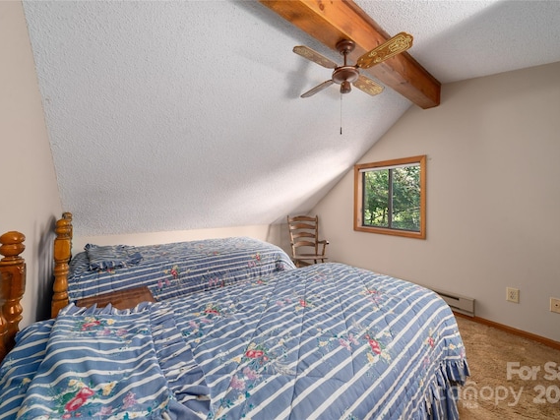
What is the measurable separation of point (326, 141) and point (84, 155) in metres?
2.20

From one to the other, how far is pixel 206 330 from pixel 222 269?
127 centimetres

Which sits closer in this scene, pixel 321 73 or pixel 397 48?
pixel 397 48

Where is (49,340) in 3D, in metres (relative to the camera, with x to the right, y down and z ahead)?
(-0.66, 0.38, 0.75)

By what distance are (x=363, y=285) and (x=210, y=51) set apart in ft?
5.70

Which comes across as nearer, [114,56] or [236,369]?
[236,369]

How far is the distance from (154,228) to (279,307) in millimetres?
2439

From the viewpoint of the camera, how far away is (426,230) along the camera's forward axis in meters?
2.74

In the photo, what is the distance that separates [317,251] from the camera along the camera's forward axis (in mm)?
3944

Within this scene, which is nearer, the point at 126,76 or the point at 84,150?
the point at 126,76

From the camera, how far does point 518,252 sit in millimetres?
2095

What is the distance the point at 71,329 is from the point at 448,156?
316 cm

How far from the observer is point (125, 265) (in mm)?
1976

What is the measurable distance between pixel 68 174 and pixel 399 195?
3.46 metres

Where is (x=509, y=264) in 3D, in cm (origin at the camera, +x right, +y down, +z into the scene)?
(211, 50, 215)

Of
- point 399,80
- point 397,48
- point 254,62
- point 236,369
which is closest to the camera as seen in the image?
point 236,369

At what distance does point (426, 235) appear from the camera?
275 centimetres

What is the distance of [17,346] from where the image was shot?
2.62 ft

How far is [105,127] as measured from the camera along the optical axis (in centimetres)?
177

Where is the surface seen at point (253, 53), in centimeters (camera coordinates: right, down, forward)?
(-17, -106, 168)

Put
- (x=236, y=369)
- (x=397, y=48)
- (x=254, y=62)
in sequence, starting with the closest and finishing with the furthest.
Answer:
(x=236, y=369) → (x=397, y=48) → (x=254, y=62)

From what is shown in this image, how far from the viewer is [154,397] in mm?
628

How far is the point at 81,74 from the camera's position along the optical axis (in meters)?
1.46
